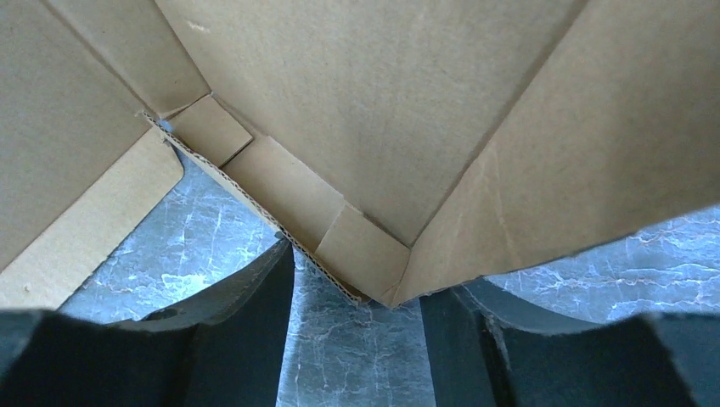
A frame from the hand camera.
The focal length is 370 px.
### From the camera's viewpoint, is the spot at pixel [582, 54] closer in than the spot at pixel [330, 127]? (yes/no)
yes

### Determine whether the spot at pixel [565, 260] is positioned at a distance of less than 100 mm from the camera. (yes/no)
no

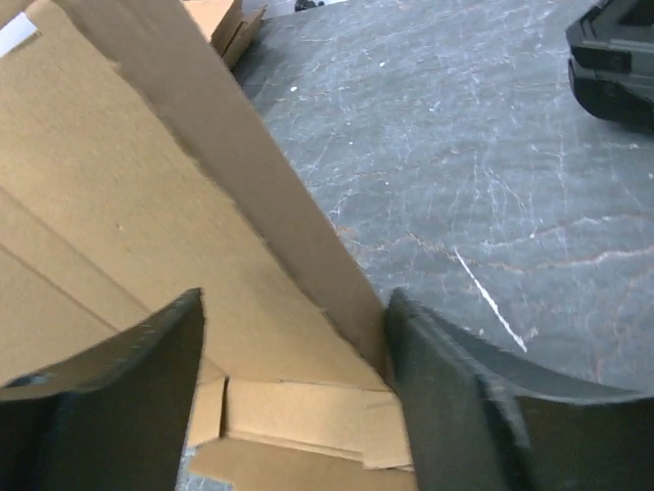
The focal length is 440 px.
### From the camera's viewpoint, is the spot at pixel [650, 213] closer in than the spot at pixel [283, 104]? (yes/no)
yes

### Determine whether the spot at pixel [478, 198] is positioned at a distance of less than 190 mm from the camera. (yes/no)
no

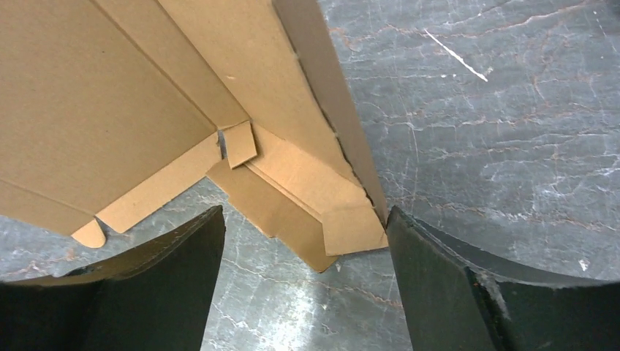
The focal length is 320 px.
### From the camera's viewpoint, is the spot at pixel [528, 72] closer in than the spot at pixel [58, 199]? (yes/no)
yes

### Determine whether the spot at pixel [107, 91] is positioned at a distance of less than 100 mm from the camera. (yes/no)
no

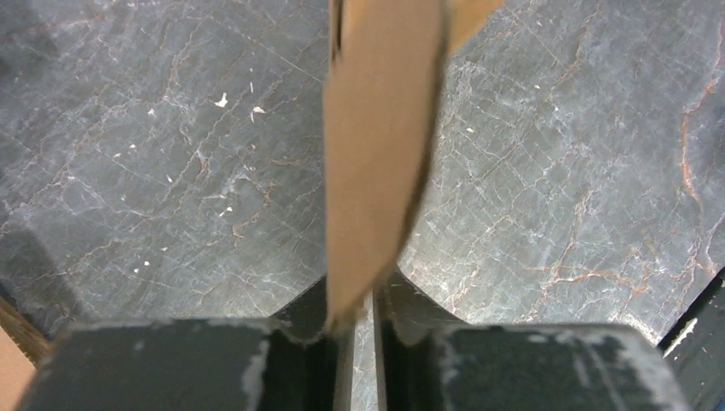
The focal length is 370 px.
### Determine whether the spot at pixel [311, 251] is positioned at a distance of less than 200 mm from the camera. (yes/no)
no

